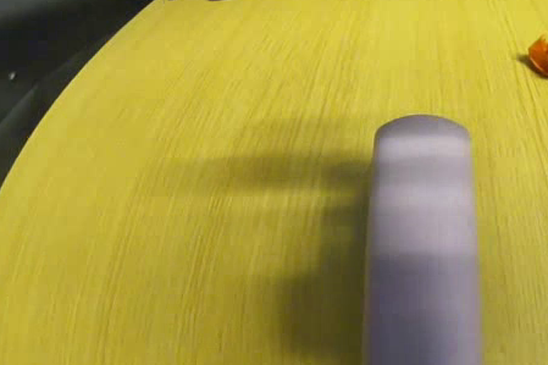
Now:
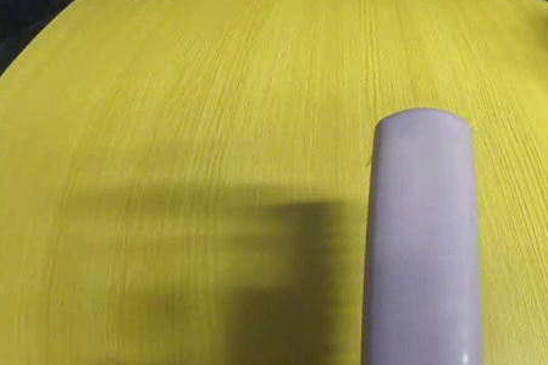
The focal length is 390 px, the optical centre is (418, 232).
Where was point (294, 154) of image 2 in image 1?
hidden
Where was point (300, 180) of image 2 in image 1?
hidden
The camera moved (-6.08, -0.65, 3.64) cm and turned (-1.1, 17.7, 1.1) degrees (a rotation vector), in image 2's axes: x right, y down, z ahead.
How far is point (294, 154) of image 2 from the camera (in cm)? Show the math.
Same point in image 1: hidden, so can't triangulate
Depth by eye ≈ 24.1 cm
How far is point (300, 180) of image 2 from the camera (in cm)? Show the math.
Same point in image 1: hidden, so can't triangulate
Depth by eye ≈ 23.5 cm
